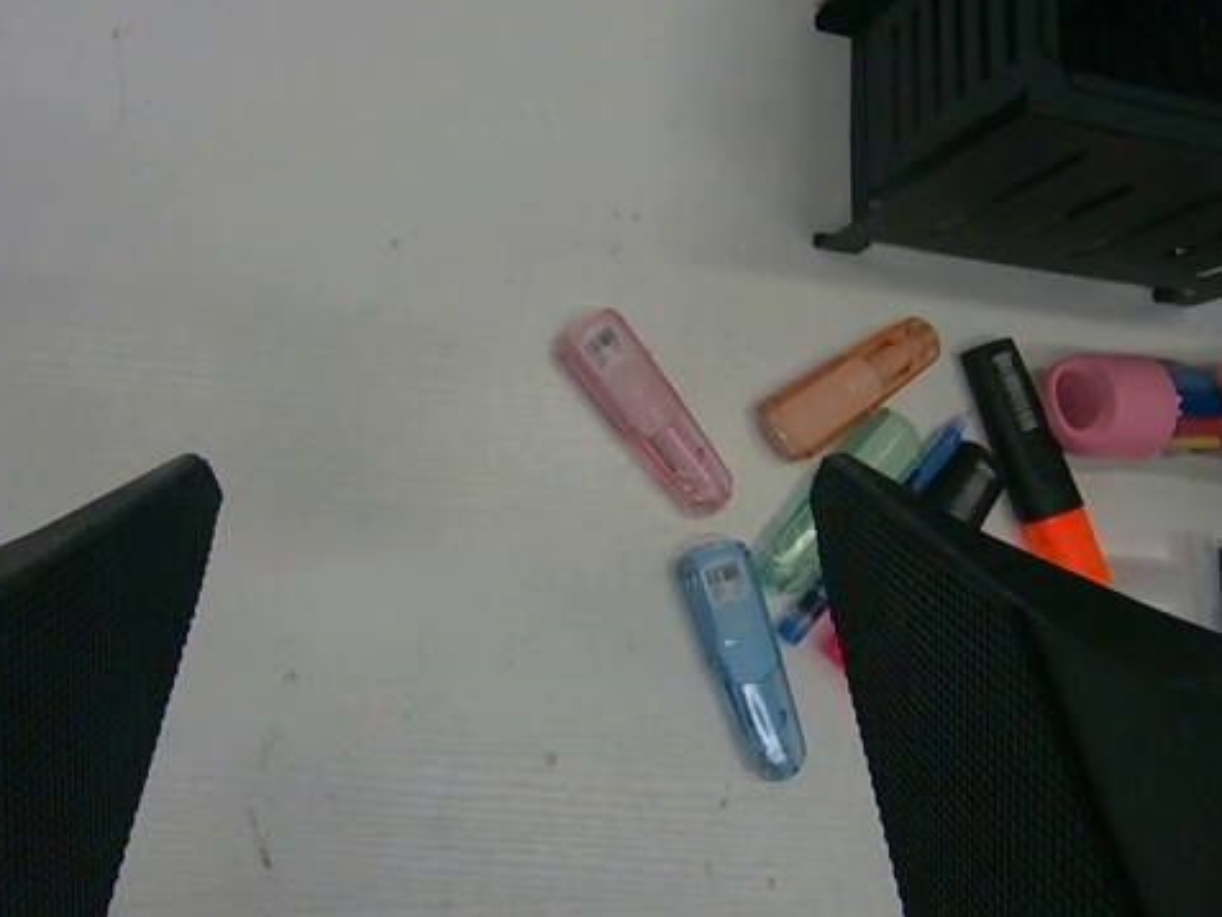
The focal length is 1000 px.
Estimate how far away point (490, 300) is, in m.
0.371
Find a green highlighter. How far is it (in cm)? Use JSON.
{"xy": [885, 441], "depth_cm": 38.2}
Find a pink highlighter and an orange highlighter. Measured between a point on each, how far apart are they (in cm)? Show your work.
Pink highlighter: pixel (600, 347), depth ≈ 36.3 cm
Orange highlighter: pixel (828, 398), depth ≈ 38.1 cm
Gap across the image ≈ 9.0 cm
Depth gap = 38.1 - 36.3 = 1.8 cm
Straight-line distance = sqrt(gap across the image^2 + depth gap^2) = sqrt(9.0^2 + 1.8^2) = 9.2 cm
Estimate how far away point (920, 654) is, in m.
0.108
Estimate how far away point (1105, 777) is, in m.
0.072
